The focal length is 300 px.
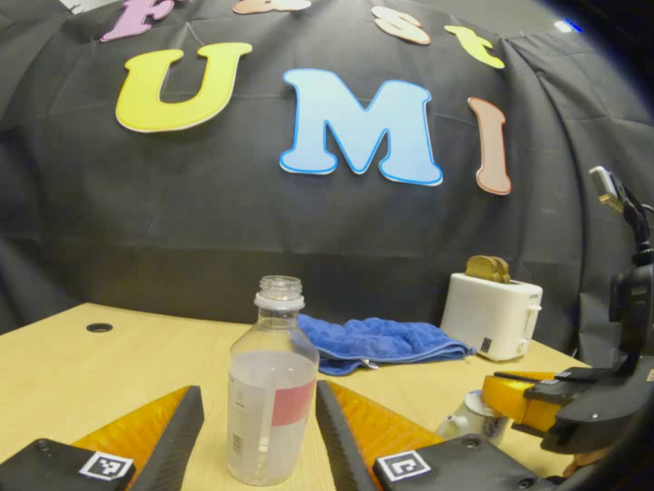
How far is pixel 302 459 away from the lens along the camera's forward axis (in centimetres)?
20.9

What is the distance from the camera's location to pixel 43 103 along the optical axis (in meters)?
0.43

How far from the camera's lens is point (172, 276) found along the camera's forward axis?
55.4 cm

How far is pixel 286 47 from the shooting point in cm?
58.0

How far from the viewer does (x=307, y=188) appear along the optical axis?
23.40 inches

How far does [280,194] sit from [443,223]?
0.38 metres

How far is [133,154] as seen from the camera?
1.705 feet

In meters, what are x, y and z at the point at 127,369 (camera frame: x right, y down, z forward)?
(-0.285, 0.210, 0.315)

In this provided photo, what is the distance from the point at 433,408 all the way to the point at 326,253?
39.9 cm

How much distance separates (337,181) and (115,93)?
0.63 meters

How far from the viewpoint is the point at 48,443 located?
0.04 meters

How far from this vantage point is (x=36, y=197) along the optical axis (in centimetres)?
45.4

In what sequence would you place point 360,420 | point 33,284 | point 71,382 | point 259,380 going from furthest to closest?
point 33,284 → point 71,382 → point 259,380 → point 360,420

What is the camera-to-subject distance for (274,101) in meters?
0.58

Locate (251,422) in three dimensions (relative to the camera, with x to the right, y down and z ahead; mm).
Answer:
(-43, 132, 152)

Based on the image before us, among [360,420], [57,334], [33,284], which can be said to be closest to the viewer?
[360,420]

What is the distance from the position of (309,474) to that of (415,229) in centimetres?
57.2

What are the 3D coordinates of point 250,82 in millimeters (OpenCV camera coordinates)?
(-152, -439, 567)

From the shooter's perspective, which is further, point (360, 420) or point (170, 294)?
point (170, 294)

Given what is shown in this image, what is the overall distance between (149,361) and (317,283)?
0.37 m

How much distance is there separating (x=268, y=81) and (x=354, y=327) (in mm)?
647

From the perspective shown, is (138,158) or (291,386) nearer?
(291,386)

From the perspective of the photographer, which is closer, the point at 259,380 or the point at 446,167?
the point at 259,380
